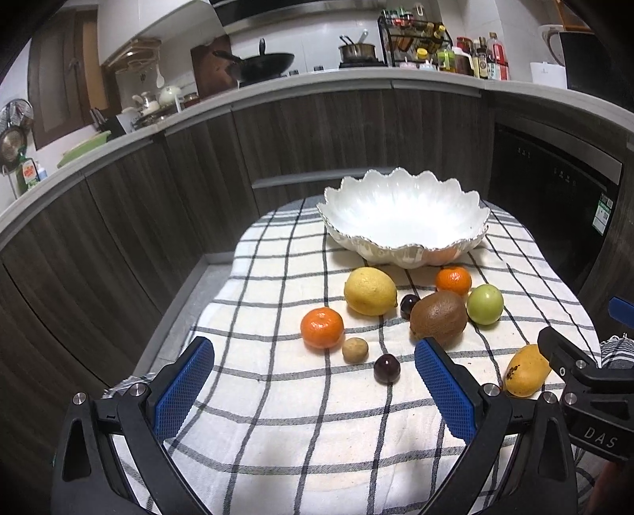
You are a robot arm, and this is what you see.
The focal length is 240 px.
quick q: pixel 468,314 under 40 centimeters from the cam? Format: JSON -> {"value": true}
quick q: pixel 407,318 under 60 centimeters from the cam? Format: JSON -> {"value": true}
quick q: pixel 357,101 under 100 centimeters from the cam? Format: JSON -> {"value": true}
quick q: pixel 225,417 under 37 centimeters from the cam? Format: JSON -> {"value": true}
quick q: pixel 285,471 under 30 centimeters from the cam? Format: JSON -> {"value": true}
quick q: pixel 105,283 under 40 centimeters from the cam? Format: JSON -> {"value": false}
